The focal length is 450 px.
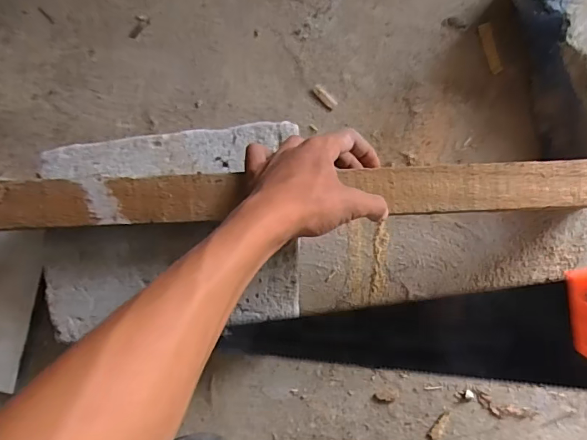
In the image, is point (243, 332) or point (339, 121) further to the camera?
point (243, 332)

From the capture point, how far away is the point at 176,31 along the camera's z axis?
0.56 metres

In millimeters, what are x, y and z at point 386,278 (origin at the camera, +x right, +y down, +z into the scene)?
(110, 69, 497)

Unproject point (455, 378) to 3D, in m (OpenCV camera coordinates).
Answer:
(0.188, 0.184, 0.476)

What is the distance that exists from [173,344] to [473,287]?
0.38 metres

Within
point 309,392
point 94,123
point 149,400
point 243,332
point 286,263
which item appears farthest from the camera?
point 243,332

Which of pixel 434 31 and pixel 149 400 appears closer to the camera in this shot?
pixel 149 400

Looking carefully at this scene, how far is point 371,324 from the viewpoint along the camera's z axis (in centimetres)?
76.4

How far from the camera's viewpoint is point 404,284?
494 mm

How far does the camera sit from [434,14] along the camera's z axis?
532mm

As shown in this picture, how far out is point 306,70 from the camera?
53.7cm

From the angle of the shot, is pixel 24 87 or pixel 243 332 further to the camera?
pixel 243 332

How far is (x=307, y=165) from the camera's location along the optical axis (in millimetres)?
343

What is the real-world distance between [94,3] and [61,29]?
47 mm

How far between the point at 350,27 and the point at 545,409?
0.50 metres

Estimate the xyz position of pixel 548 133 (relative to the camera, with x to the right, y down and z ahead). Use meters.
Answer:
(0.292, -0.097, 0.489)

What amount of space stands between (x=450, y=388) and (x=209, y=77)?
44.7 centimetres

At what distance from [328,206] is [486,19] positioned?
35.4 cm

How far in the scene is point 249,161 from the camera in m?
0.40

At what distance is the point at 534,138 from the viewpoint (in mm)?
495

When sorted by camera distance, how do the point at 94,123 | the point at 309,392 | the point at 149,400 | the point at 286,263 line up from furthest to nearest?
the point at 94,123 → the point at 309,392 → the point at 286,263 → the point at 149,400

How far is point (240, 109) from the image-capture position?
1.778 feet

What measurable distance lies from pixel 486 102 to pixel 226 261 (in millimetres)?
394
